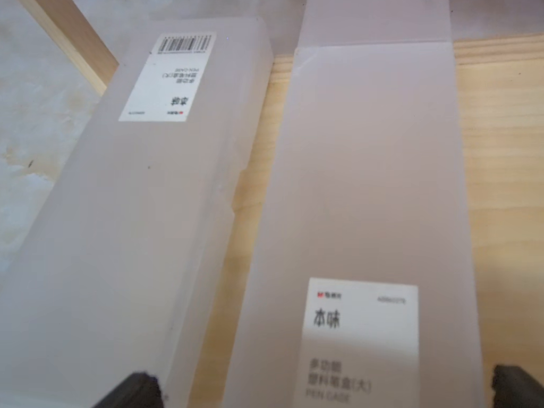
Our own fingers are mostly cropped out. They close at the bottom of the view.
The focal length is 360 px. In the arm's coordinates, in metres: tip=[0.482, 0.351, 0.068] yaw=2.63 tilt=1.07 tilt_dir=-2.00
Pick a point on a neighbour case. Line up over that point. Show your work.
Neighbour case: at (149, 189)
Spot straight below the gripper: (323, 400)
Gap right in the picture ~ -0.072 m
Gap up in the picture ~ 0.072 m
Picture right, in the arm's axes = (cos(yaw), sin(yaw)) = (cos(2.63), sin(2.63)) = (-0.872, 0.490)
Picture up, in the arm's axes = (-sin(yaw), cos(yaw)) = (-0.490, -0.872)
Move = gap right * picture right + gap up * picture up = -0.072 * (-0.872, 0.490) + 0.072 * (-0.490, -0.872) = (0.028, -0.098) m
New position = tip + move = (0.482, 0.351) + (0.028, -0.098) = (0.510, 0.253) m
Length of the move = sqrt(0.028**2 + (-0.098)**2) = 0.102 m
Lined up already (within 0.02 m)? 0.102 >= 0.02, so no
